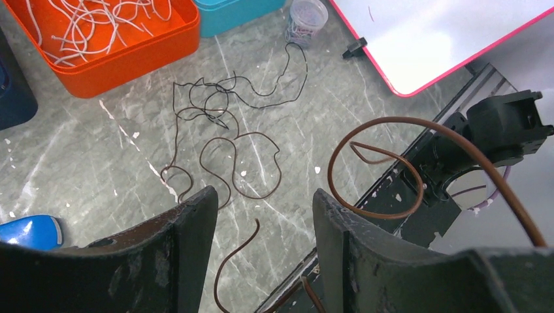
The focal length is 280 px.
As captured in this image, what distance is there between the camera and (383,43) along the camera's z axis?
1.478 ft

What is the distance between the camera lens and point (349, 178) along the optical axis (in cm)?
41.6

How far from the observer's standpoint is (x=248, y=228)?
1.155 ft

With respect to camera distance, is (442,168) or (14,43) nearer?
(14,43)

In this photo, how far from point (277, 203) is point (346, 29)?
1.152ft

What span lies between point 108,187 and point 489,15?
21.90 inches

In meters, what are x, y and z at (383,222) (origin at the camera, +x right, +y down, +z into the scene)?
(0.155, 0.093, 0.407)

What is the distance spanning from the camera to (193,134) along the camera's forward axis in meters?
0.370

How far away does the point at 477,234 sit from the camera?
447 millimetres

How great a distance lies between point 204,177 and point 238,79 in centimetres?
15.8

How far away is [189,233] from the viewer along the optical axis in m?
0.100

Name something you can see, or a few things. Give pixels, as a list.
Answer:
- brown cable [392,120]

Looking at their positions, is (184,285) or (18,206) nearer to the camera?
(184,285)

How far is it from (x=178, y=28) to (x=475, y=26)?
16.27 inches

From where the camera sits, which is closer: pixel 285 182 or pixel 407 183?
pixel 285 182

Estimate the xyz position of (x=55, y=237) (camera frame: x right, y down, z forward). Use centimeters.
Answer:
(-21.9, 7.9, 27.7)

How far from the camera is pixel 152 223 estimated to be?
9.3cm

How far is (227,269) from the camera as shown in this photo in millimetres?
330
